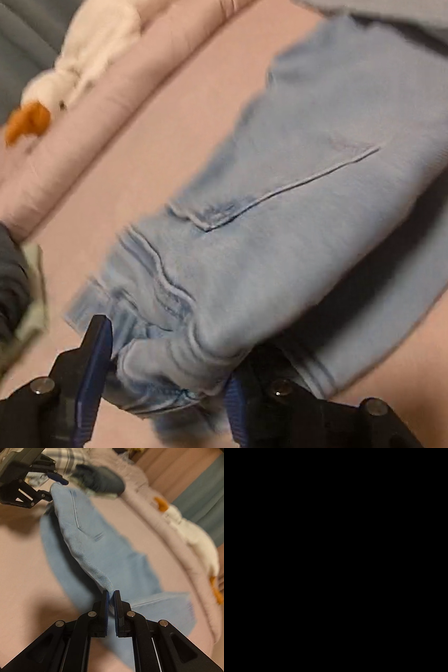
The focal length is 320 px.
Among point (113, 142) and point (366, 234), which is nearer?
point (366, 234)

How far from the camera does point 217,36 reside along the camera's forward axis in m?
0.500

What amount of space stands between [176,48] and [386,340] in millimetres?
511

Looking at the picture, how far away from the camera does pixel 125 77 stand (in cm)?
45.5

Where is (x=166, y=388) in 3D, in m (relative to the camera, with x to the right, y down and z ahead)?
(-0.018, 0.057, 0.101)

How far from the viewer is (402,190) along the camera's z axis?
114 mm

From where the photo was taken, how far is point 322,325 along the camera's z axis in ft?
0.442

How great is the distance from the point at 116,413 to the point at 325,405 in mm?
145

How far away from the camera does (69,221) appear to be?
0.381 meters

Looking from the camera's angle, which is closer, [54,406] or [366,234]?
[54,406]

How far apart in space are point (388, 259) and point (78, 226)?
332mm

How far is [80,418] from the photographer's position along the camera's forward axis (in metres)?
0.063

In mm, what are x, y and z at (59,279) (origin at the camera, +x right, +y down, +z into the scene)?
(-172, 58, 305)

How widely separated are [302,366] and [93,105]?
464 millimetres

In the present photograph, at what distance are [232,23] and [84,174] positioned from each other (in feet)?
1.241

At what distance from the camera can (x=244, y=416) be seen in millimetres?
70

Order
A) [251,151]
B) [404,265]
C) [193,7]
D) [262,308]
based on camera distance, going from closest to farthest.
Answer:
[262,308] < [404,265] < [251,151] < [193,7]

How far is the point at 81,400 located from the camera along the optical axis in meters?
0.068

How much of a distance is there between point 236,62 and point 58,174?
29.8cm

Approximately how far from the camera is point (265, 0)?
1.650ft

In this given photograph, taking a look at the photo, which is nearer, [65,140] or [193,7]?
[65,140]

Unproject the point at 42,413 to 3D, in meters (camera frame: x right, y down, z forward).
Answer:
(-0.043, 0.047, 0.060)

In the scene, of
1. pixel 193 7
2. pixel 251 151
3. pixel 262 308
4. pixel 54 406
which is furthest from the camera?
pixel 193 7
